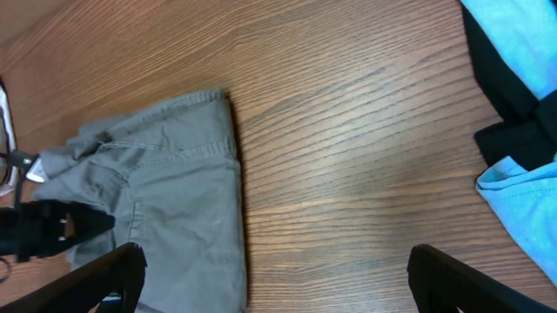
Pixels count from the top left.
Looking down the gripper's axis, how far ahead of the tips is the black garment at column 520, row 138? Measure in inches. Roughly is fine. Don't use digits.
six inches
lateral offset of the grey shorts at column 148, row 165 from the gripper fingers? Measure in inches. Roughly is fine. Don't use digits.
left: seven inches
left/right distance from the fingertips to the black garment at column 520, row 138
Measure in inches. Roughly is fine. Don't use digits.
right: eight inches
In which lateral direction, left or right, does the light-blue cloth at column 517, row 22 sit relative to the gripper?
right
